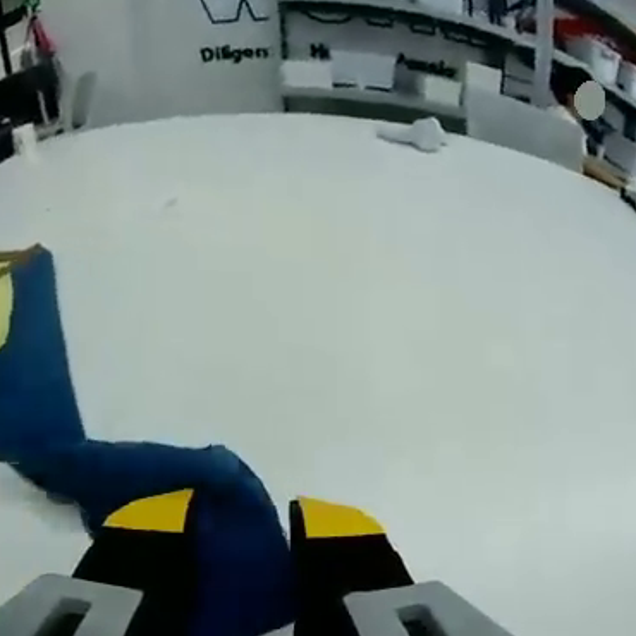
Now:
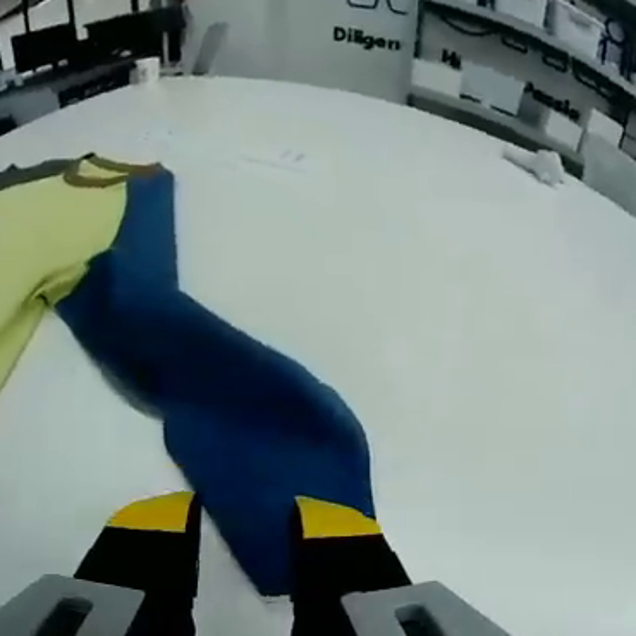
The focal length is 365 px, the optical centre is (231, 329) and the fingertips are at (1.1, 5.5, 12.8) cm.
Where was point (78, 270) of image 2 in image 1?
out of view
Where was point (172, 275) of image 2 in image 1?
[63, 363]
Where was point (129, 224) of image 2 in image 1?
[18, 317]
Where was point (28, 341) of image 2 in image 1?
out of view
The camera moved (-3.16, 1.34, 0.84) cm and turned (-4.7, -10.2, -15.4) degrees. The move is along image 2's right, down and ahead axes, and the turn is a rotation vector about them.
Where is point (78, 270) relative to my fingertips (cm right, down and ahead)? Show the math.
In image 1: out of view, so can't triangulate
Estimated depth ≈ 23.3 cm
Right of the camera ≈ -10.6 cm
Down from the camera ≈ -4.1 cm
Offset = (right, down, depth) − fingertips = (-10.6, -4.1, 23.3) − (1.1, 5.5, 12.8) = (-11.7, -9.6, 10.5) cm
Is that point where the fingertips would close? no
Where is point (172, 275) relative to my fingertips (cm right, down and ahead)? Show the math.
In image 1: (63, 363)
Lens distortion: too large to triangulate
Estimated depth ≈ 23.8 cm
Right of the camera = (x − centre x) × depth / focal length = (172 − 231) × 23.8 / 365 = -3.8 cm
Down from the camera = (y − centre y) × depth / focal length = (275 − 329) × 23.8 / 365 = -3.5 cm
Offset = (right, down, depth) − fingertips = (-3.8, -3.5, 23.8) − (1.1, 5.5, 12.8) = (-4.9, -9.0, 11.0) cm
Is that point where the fingertips would close? no
